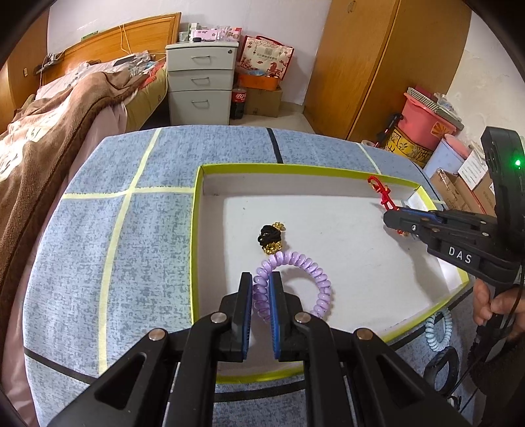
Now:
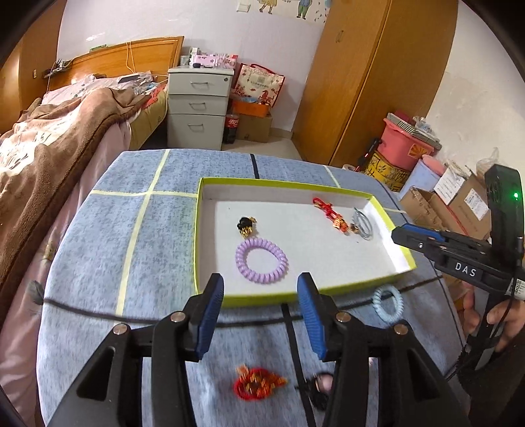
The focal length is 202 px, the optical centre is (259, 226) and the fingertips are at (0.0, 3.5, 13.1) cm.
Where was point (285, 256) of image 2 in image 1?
[327, 278]
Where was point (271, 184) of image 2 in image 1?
[299, 170]
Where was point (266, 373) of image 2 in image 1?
out of view
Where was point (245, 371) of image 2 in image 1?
out of view
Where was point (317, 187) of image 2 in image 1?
[356, 174]
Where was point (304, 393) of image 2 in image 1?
out of view
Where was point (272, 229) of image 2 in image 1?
[306, 237]
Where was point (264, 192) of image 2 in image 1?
[290, 182]
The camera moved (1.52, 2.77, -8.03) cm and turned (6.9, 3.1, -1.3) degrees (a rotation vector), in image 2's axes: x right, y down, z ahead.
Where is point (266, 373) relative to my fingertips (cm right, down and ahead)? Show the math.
Match in image 1: out of view, so can't triangulate
Depth by eye ≈ 12.9 cm
Right of the camera ≈ 0.6 cm
Down from the camera ≈ 11.6 cm
From the fingertips = (right, down, depth) − fingertips = (0.6, 11.6, 12.9) − (0.0, 3.5, 13.1) = (0.6, 8.1, -0.2) cm
If I closed now, would that point be between the fingertips? no
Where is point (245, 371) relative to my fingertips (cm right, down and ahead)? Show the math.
Match in image 1: out of view, so can't triangulate
Depth by eye ≈ 13.3 cm
Right of the camera ≈ -1.1 cm
Down from the camera ≈ 11.8 cm
From the fingertips = (right, down, depth) − fingertips = (-1.1, 11.8, 13.3) − (0.0, 3.5, 13.1) = (-1.1, 8.3, 0.2) cm
If I closed now, would that point be between the fingertips? no
